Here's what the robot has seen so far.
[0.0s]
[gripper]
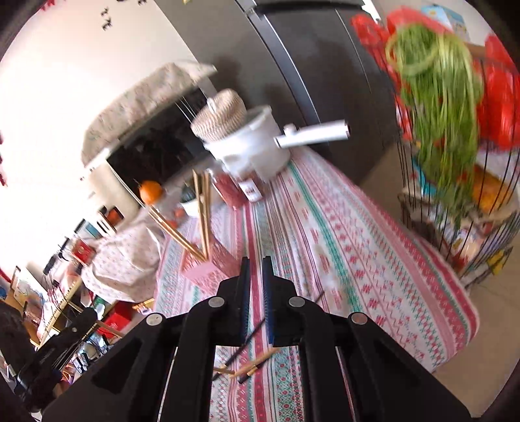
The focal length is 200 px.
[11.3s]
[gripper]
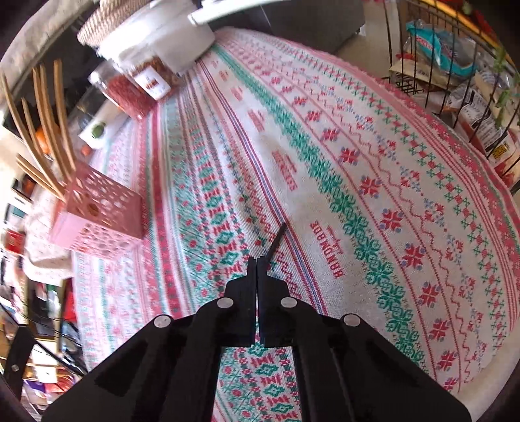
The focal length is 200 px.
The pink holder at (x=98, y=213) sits 14.7 centimeters from the camera.
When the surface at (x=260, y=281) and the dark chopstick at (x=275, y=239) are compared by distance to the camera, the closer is the surface at (x=260, y=281).
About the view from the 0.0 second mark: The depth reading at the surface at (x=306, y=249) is 36.4 centimeters.
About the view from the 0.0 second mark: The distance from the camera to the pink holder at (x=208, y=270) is 32.7 centimeters.
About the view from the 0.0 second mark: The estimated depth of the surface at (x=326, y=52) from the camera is 49.4 centimeters.
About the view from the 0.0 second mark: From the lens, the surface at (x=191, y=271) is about 32.8 centimeters away.
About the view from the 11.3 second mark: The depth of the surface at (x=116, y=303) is 18.7 centimeters.
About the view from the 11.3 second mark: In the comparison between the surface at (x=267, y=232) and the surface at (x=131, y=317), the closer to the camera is the surface at (x=267, y=232).
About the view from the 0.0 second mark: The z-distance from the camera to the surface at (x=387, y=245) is 27.0 centimeters.
